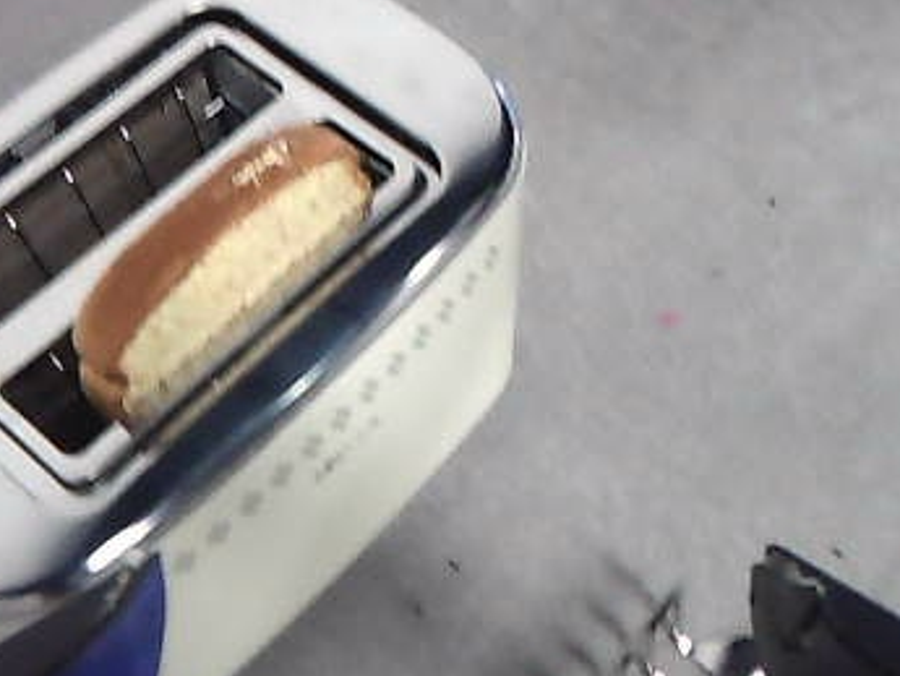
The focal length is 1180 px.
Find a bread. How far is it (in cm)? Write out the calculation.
Pixel: (228, 230)
Endpoints: (84, 389), (344, 144)
Span in pixels = √((344 - 84)² + (389 - 144)²) = 357 px
True span ≈ 10.6 cm
Depth = focal length × true span / span in pixels = 1180 × 10.6 / 357 = 35.0 cm
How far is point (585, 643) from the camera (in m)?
0.503
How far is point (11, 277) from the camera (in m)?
0.416
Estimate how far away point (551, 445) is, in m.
0.547
